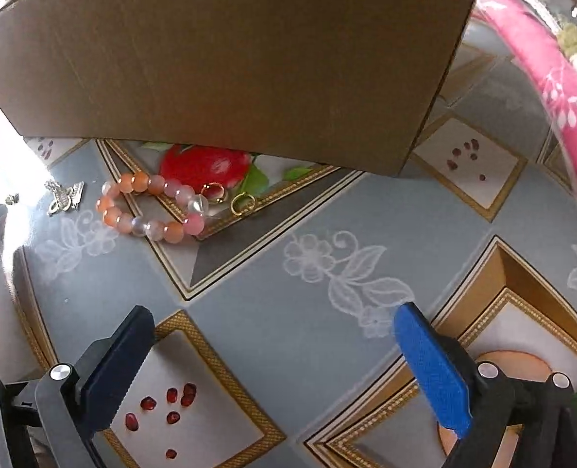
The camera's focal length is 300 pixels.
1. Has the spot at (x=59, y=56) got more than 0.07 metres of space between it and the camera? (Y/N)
Y
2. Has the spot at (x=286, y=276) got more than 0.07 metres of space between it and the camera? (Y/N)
Y
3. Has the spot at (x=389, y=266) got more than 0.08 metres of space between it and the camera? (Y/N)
Y
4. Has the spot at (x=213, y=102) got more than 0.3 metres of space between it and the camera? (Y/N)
N
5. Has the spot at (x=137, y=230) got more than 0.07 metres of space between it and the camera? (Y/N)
Y
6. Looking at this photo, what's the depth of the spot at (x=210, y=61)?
About 0.104 metres.
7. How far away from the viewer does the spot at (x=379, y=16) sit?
Approximately 0.076 metres.
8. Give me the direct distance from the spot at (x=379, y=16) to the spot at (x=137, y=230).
They're about 0.137 metres apart.
